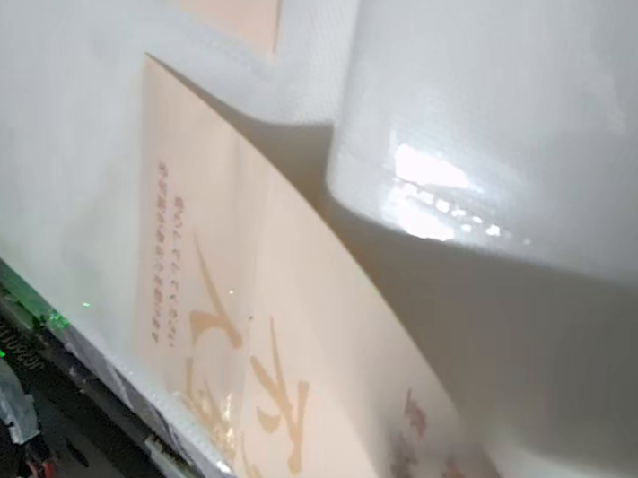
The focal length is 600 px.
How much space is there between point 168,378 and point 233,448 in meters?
0.036

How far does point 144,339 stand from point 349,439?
0.101 metres

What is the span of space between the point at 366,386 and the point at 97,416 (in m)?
0.182

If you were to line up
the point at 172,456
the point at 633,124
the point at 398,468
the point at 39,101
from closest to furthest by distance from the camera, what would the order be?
the point at 633,124, the point at 398,468, the point at 39,101, the point at 172,456

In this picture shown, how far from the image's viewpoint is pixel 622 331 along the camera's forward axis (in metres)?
0.095

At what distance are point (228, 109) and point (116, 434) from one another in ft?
0.531

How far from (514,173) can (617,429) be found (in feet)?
0.154

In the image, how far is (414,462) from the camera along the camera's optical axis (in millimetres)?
99

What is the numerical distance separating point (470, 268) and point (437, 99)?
3.0 cm

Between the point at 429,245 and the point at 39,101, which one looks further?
the point at 39,101

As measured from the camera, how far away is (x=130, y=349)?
0.683 ft

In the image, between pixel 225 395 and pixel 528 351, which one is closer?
pixel 528 351

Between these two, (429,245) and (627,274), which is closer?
(627,274)

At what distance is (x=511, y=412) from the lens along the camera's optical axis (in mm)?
113

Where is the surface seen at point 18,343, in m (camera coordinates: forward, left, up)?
(0.284, 0.126, -0.041)

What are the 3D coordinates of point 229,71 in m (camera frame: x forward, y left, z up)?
(0.138, 0.019, 0.035)

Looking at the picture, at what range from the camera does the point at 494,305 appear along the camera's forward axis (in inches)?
4.24

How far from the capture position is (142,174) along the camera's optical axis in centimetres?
17.3

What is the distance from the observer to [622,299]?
0.093 m

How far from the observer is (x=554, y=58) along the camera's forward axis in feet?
0.281

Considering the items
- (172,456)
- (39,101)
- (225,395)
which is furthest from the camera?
(172,456)

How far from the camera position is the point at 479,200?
10.2cm

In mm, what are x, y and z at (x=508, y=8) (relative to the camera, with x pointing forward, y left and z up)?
(87, -29, 33)
